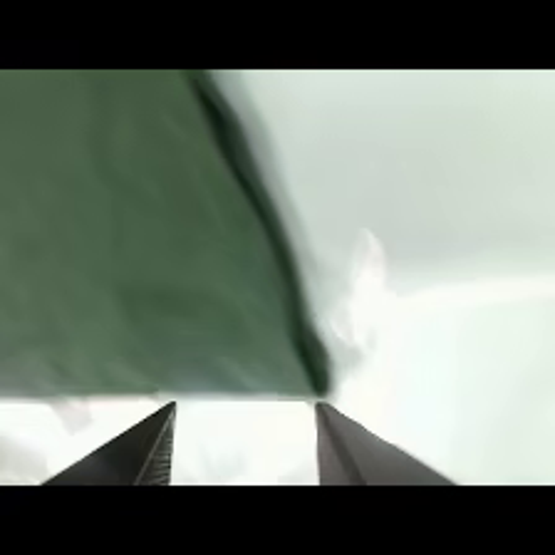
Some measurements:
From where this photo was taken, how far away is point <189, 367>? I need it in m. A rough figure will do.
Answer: 0.30 metres
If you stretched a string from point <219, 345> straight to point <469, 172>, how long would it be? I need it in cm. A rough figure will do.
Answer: 14 centimetres
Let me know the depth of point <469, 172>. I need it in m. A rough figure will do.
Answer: 0.18 metres
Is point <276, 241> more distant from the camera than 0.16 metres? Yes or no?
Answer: Yes
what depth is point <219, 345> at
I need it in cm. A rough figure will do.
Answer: 28 centimetres
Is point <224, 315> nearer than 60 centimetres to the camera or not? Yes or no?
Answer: Yes
